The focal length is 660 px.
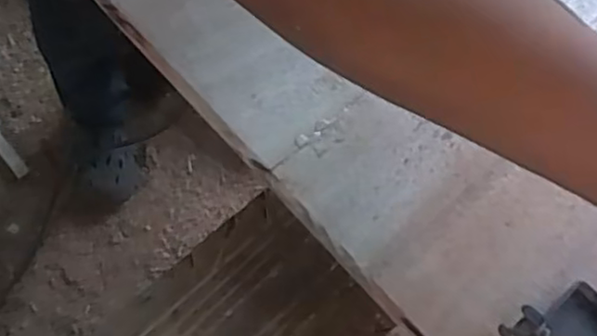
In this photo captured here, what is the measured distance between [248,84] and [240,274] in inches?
5.35

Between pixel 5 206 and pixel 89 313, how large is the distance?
25.8 centimetres

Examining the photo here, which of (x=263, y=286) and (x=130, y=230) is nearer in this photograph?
(x=263, y=286)

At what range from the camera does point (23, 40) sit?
4.319 ft

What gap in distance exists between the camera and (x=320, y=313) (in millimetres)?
480

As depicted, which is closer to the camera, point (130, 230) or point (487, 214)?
point (487, 214)

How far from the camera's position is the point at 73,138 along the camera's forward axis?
4.059 feet

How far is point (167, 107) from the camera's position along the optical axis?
1.301 m

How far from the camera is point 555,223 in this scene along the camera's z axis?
0.474 m

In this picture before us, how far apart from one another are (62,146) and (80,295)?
28.6 cm

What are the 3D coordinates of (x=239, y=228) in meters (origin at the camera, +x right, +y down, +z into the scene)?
(-0.045, 0.044, 0.491)

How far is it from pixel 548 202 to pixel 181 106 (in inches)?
36.73

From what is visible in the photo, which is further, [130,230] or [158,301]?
[130,230]

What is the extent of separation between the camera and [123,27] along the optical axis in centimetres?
47.4

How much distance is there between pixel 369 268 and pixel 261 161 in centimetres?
9.9

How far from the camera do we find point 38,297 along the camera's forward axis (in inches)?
45.72

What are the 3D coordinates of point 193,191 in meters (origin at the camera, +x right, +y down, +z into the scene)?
(-0.202, 0.043, 1.254)

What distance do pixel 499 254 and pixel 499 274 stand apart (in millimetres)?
13

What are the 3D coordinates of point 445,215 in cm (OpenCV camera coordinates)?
(9.8, 3.1, 46.1)

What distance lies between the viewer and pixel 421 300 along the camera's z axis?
43.9 centimetres

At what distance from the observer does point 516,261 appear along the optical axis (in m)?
0.460
